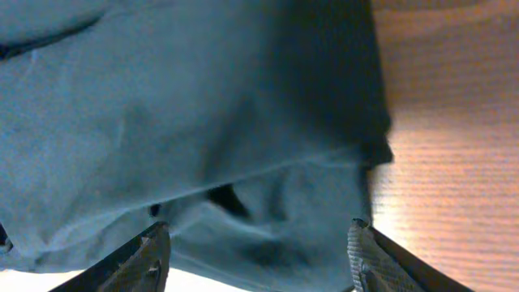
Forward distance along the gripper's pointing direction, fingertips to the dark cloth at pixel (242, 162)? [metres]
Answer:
0.06 metres.
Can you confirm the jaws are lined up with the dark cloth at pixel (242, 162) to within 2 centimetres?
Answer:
Yep.
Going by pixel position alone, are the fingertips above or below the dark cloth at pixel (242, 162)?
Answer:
Below.
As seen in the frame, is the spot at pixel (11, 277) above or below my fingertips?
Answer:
Below.
